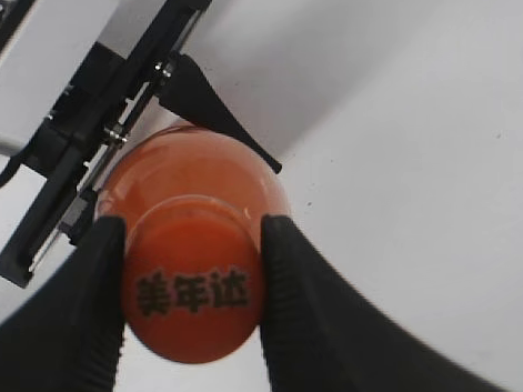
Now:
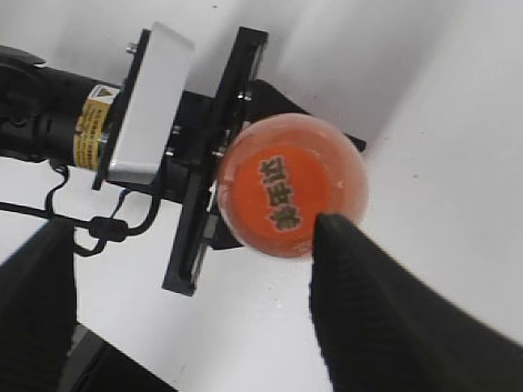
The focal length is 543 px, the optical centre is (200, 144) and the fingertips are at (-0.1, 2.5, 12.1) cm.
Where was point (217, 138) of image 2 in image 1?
[115, 110]
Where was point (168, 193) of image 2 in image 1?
[32, 160]
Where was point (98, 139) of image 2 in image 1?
out of view
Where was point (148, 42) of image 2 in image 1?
out of view
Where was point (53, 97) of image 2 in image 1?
out of view
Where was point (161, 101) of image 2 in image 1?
[57, 58]
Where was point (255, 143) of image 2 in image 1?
[167, 165]
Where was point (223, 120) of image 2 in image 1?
[130, 91]
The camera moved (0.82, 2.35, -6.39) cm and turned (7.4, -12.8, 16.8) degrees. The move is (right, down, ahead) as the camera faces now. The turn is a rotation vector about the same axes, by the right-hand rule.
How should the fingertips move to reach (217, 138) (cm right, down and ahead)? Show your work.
Match in image 1: (115, 110)
Lens distortion: small
With the camera's turn undone = (115, 110) rotated by (-7.4, 12.8, -16.8) degrees = (240, 188)
Parallax in y = 188 - 138 = 50 px
Pixels from centre = 188 - 144 = 44 px
Depth = (focal length * move down - pixels from centre * move ahead) / parallax = (543 * 2.35 - 44 * (-6.39)) / 50 = (1276.05 - (-281.16)) / 50 = 1557.21 / 50 = 31.1 cm
Right of the camera = (x - centre x) * depth / focal length = (217 - 200) * 31.1 / 543 = 1.0 cm
Down from the camera = (y - centre y) * depth / focal length = (138 - 144) * 31.1 / 543 = -0.3 cm
Offset = (right, down, depth) - fingertips = (1.0, -0.3, 31.1) - (-0.1, 2.5, 12.1) = (1.1, -2.8, 19.0) cm
Between the fingers? no
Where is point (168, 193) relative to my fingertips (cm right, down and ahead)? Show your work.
Match in image 1: (32, 160)
Lens distortion: small
With the camera's turn undone = (32, 160) rotated by (-7.4, 12.8, -16.8) degrees = (177, 258)
Parallax in y = 258 - 193 = 65 px
Pixels from centre = 258 - 144 = 114 px
Depth = (focal length * move down - pixels from centre * move ahead) / parallax = (543 * 2.35 - 114 * (-6.39)) / 65 = (1276.05 - (-728.46)) / 65 = 2004.51 / 65 = 30.8 cm
Right of the camera = (x - centre x) * depth / focal length = (168 - 200) * 30.8 / 543 = -1.8 cm
Down from the camera = (y - centre y) * depth / focal length = (193 - 144) * 30.8 / 543 = 2.8 cm
Offset = (right, down, depth) - fingertips = (-1.8, 2.8, 30.8) - (-0.1, 2.5, 12.1) = (-1.7, 0.3, 18.7) cm
Between the fingers? no
